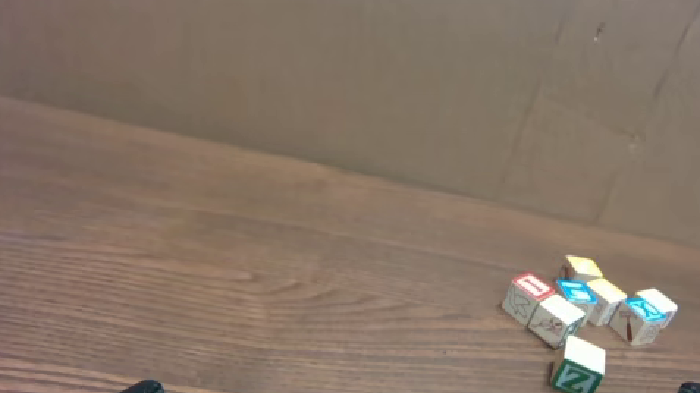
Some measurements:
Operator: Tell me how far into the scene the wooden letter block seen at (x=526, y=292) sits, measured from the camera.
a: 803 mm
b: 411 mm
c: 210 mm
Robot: b
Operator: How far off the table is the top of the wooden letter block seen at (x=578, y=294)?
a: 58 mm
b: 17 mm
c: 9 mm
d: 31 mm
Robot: d
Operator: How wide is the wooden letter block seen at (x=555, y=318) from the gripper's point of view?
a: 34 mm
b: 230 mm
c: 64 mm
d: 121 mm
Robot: a
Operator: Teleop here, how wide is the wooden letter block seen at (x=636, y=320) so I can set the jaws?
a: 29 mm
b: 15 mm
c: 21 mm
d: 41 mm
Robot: d
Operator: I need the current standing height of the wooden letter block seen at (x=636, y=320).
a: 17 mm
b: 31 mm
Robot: b
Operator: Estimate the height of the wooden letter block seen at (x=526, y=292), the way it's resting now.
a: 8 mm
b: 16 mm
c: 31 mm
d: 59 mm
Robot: c
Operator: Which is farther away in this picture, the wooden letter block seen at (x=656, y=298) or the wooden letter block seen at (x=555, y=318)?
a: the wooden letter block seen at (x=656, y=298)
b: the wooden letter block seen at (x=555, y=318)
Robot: a
